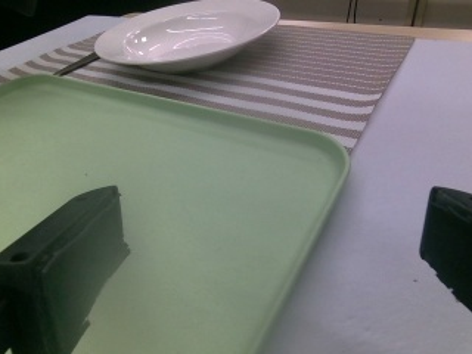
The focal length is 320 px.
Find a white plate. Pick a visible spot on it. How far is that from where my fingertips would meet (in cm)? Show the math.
Where the fingertips would meet: at (266, 201), depth ≈ 11.2 cm
White plate: at (182, 37), depth ≈ 40.8 cm
Forward = object depth − fingertip depth = 40.8 − 11.2 = 29.6 cm
Right of the fingertips ≈ -8.4 cm
Down from the fingertips ≈ -18.8 cm
Straight-line distance = √(forward² + right² + down²) = √(29.6² + (-8.4)² + (-18.8)²) = 36.1 cm
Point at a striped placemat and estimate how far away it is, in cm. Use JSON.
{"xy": [306, 80], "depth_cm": 29.2}
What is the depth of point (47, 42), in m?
0.488
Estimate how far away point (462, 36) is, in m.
0.352
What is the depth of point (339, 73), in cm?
29.7
